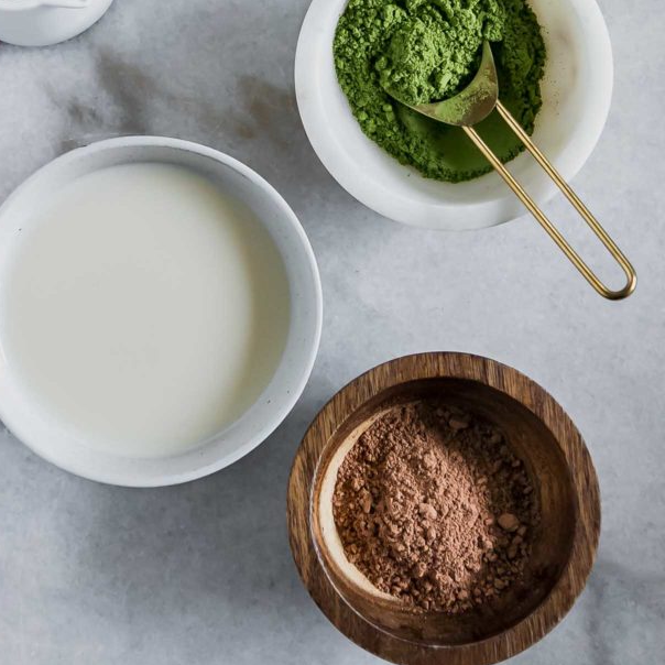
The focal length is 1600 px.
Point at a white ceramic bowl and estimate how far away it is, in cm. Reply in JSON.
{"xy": [56, 434], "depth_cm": 57.7}
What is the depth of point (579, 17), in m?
0.570
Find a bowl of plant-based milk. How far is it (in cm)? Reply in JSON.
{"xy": [144, 312], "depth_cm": 58.2}
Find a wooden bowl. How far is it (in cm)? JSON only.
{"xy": [548, 542], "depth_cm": 57.1}
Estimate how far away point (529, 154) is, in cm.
58.0
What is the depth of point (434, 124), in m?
0.593
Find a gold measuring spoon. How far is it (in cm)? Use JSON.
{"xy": [477, 112], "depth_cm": 57.9}
